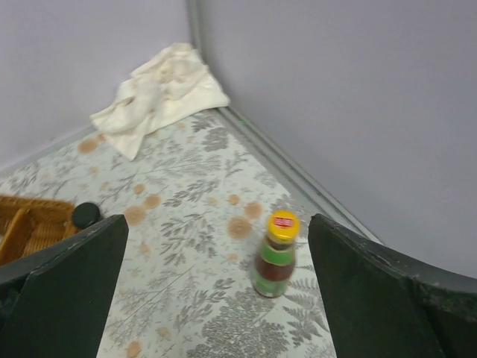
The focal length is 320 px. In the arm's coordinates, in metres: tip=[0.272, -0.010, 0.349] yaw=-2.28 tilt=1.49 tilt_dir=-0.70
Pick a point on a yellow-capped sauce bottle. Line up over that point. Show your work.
Yellow-capped sauce bottle: pixel (274, 260)
Where the gripper would land: (235, 343)
Offset right in the picture ≈ 0.049 m
Offset up in the picture ≈ 0.062 m
Picture right, in the arm's axes = (cos(yaw), sin(yaw)) = (cos(-2.28), sin(-2.28)) = (-0.651, -0.759)
Picture up, in the arm's axes = (-sin(yaw), cos(yaw)) = (0.759, -0.651)
Move = offset right · picture right + offset up · picture up = 0.049 · (-0.651, -0.759) + 0.062 · (0.759, -0.651) = (0.015, -0.078) m
New position = tip + move = (0.272, -0.010) + (0.015, -0.078) = (0.287, -0.088) m
Distance to move = √(0.015² + (-0.078)²) = 0.079 m
Lined up already (within 0.02 m)? 0.079 ≥ 0.02, so no
